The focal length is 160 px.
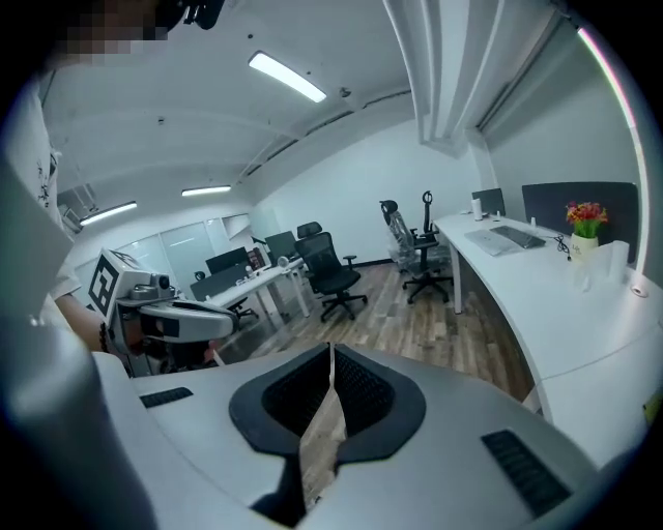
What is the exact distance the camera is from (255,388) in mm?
50

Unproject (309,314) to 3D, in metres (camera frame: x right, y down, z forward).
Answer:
(-0.317, 0.648, 2.124)

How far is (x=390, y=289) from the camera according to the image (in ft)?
6.878

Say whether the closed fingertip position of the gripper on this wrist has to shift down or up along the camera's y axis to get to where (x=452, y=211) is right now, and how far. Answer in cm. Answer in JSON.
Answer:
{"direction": "up", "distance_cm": 99.0}

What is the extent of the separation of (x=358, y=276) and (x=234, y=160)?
3786 millimetres

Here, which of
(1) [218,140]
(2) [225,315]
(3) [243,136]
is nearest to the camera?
(2) [225,315]

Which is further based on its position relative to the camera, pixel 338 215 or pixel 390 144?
pixel 338 215

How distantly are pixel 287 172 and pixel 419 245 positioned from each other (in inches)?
137.41

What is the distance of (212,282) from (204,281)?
0.314 ft

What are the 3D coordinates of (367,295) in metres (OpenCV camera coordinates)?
(0.495, 0.391, 2.152)

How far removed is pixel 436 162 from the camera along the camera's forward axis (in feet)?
6.603

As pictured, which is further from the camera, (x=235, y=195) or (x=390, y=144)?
(x=235, y=195)

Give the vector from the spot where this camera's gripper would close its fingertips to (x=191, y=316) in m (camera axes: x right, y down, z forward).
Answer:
(-0.131, -0.005, 0.013)

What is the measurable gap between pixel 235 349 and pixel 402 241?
2.391 m

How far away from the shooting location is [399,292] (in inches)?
75.71

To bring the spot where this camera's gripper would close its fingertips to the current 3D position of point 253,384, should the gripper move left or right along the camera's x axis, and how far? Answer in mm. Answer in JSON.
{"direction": "left", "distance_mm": 26}

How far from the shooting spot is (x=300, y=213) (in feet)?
11.862

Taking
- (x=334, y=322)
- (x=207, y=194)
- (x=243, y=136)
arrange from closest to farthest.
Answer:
(x=334, y=322)
(x=243, y=136)
(x=207, y=194)

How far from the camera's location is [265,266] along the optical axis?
8.040 ft

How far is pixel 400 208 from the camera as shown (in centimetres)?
258.2

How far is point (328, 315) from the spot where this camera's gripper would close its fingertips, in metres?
1.942

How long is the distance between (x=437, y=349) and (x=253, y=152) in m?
4.695

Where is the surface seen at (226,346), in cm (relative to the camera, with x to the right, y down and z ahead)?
(-148.7, 110.7, 183.0)

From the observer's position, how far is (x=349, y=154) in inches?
104.04

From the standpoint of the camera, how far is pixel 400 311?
156.7 centimetres

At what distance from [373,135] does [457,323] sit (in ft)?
10.406

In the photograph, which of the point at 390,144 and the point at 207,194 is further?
the point at 207,194
